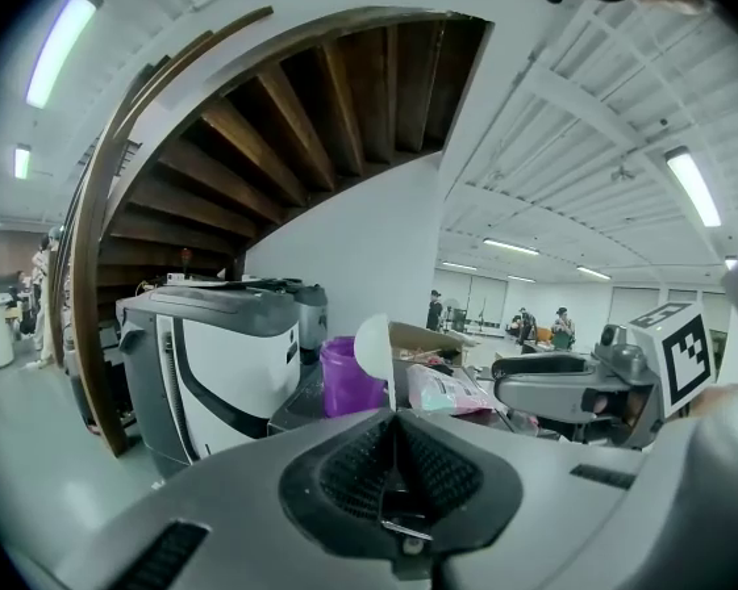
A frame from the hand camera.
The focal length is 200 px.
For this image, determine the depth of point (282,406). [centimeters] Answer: 42.3 cm.
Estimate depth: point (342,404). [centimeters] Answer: 39.4 cm.
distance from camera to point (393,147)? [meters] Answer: 1.565 m.
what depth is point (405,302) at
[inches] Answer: 72.3 in.
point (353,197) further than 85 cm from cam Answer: Yes.
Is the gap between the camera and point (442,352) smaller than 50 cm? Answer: No.
